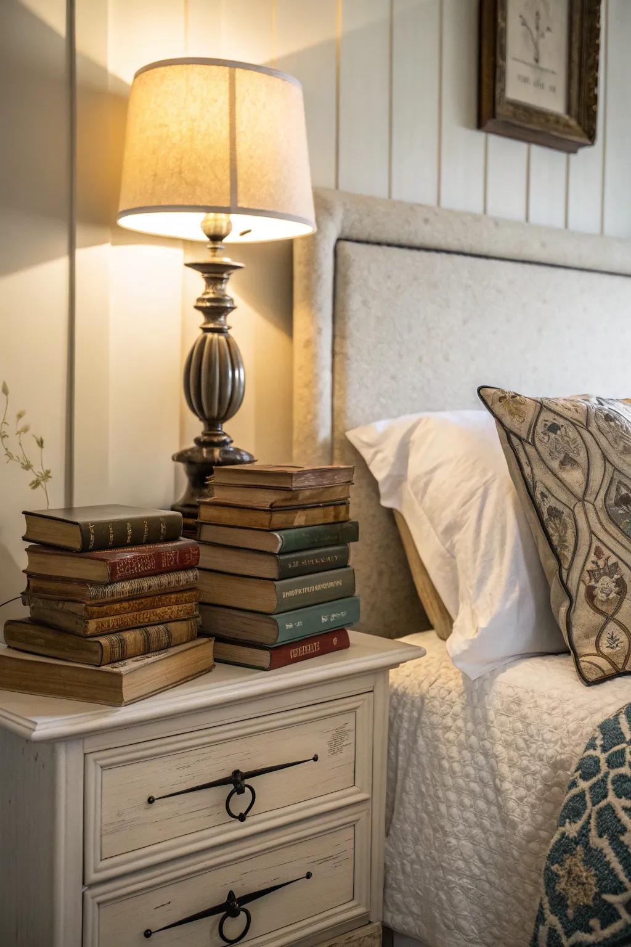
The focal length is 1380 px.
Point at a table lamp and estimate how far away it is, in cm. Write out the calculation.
Pixel: (220, 199)
Edges: (194, 513), (213, 59)
Apparent span = √((213 − 194)² + (513 − 59)²) = 454 px
Real span ≈ 61.3 cm
Depth = focal length × real span / apparent span = 1380 × 61.3 / 454 = 186.3 cm
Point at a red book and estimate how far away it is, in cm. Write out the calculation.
Pixel: (113, 561)
Edges: (26, 567), (199, 556)
Apparent span = √((199 − 26)² + (567 − 556)²) = 173 px
Real span ≈ 20.6 cm
Depth = focal length × real span / apparent span = 1380 × 20.6 / 173 = 164.3 cm
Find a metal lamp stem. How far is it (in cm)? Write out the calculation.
Pixel: (213, 370)
Edges: (196, 515), (222, 214)
Apparent span = √((222 − 196)² + (515 − 214)²) = 302 px
Real span ≈ 43.7 cm
Depth = focal length × real span / apparent span = 1380 × 43.7 / 302 = 199.7 cm
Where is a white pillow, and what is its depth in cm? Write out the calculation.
Pixel: (466, 532)
Edges: (411, 415), (522, 655)
Apparent span = √((522 − 411)² + (655 − 415)²) = 264 px
Real span ≈ 38.7 cm
Depth = focal length × real span / apparent span = 1380 × 38.7 / 264 = 202.3 cm
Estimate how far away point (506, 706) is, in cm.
186.2
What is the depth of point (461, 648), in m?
1.89
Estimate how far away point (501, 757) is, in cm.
185.0
